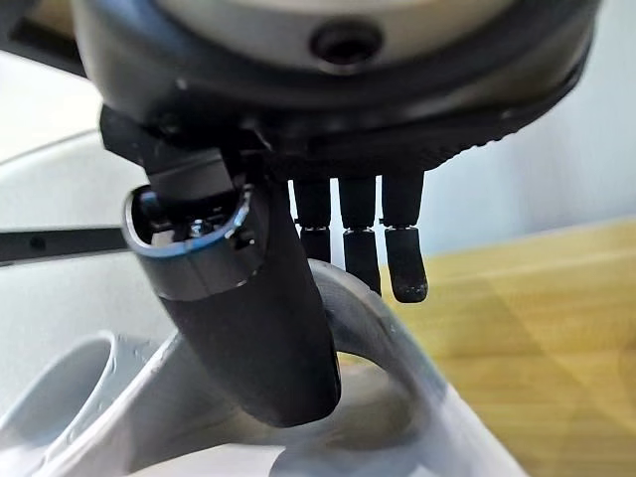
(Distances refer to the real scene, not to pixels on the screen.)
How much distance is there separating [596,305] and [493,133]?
0.602 ft

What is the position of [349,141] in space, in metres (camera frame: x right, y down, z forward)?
(0.006, -0.021, 0.061)

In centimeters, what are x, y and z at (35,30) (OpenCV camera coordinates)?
(-12.5, -9.6, 13.0)

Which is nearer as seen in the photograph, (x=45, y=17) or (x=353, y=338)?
(x=353, y=338)

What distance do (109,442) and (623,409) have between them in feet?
0.747

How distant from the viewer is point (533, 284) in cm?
19.5

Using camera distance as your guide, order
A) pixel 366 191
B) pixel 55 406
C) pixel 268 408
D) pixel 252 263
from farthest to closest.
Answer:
pixel 55 406, pixel 366 191, pixel 268 408, pixel 252 263

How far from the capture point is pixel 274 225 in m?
0.062

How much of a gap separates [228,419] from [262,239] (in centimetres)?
7.1

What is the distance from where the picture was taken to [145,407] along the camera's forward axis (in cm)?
8.6

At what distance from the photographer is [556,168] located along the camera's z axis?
0.761ft

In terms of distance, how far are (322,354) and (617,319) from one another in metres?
0.192

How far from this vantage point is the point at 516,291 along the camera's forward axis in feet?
0.651

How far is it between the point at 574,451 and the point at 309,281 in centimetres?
19.1

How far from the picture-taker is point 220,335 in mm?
66

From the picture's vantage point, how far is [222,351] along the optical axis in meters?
0.069

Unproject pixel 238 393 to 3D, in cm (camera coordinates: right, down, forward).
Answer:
(-2.0, 3.8, 7.8)

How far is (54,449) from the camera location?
153 mm

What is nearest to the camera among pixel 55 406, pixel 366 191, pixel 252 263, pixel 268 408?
pixel 252 263

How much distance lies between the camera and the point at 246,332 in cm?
6.7

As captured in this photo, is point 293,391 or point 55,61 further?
point 55,61

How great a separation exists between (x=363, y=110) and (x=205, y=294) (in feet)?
0.153

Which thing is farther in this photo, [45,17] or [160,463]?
[45,17]
